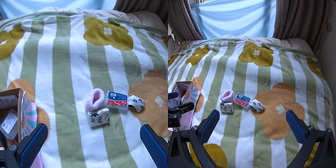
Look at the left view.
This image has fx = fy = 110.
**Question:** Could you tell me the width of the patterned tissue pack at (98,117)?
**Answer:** 6.3 cm.

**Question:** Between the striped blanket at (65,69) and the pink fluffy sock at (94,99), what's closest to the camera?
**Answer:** The pink fluffy sock.

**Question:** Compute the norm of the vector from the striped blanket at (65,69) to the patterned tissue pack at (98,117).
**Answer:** 21.0 cm.

